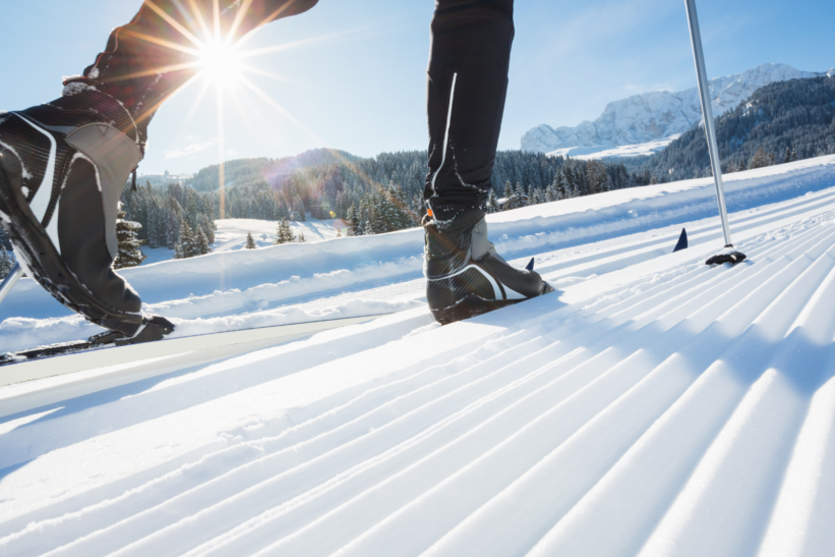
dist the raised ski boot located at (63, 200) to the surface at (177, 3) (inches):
11
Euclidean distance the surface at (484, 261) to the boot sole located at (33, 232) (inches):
22
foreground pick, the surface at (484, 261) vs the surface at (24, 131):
surface at (24, 131)
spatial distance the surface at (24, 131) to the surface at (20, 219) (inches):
4
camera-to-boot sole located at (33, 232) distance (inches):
23
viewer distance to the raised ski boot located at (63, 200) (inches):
24
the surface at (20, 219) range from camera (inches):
23
